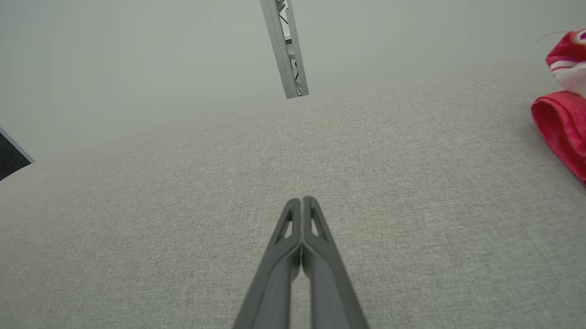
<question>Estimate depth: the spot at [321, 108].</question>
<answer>Maybe 14.0 inches.</answer>
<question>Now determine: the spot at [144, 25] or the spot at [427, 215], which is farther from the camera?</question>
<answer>The farther one is the spot at [144, 25].</answer>
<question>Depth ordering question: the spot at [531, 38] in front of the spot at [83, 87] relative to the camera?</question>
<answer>yes</answer>
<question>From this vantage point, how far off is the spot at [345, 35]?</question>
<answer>About 25.1 inches from the camera.</answer>
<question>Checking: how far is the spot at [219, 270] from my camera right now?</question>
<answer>6.9 inches, roughly.</answer>
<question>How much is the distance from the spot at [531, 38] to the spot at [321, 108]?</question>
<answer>I get 25.2 inches.</answer>
